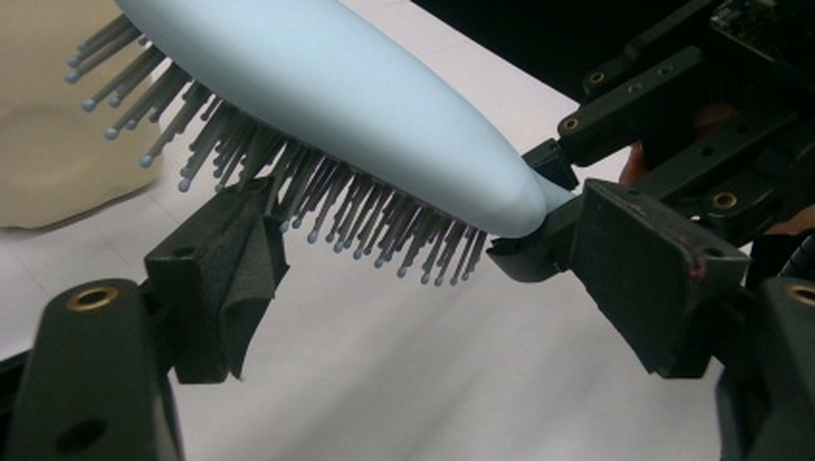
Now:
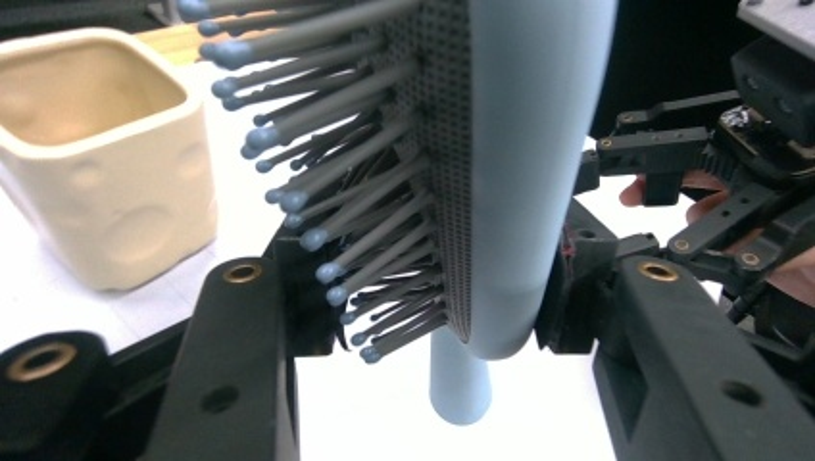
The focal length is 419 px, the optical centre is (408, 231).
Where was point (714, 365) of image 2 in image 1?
out of view
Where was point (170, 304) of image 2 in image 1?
[91, 252]
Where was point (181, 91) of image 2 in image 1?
out of view
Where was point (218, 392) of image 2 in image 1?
on the gripper
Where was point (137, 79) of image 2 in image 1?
out of view
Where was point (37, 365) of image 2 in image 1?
on the gripper
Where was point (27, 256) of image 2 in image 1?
out of view
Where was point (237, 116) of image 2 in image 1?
hidden
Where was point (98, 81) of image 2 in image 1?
out of view
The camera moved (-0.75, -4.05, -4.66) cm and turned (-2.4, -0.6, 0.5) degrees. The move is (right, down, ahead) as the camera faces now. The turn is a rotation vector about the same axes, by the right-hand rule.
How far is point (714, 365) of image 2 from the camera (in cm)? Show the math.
In image 1: out of view, so can't triangulate
Estimated depth ≈ 5.8 cm
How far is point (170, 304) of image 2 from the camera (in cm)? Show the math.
In image 1: (91, 252)
Lens distortion: small
Corrected for the turn = (91, 252) rotated by (2.4, 0.6, -0.5) degrees = (98, 237)
Parallax in x = 98 - 170 = -72 px
Pixels from centre = 98 - 408 = -310 px
Depth = (focal length × move right - pixels from centre × move ahead) / parallax = (419 × (-0.75) - (-310) × (-4.66)) / (-72) = (-314.25 - 1444.6) / (-72) = -1758.85 / (-72) = 24.4 cm
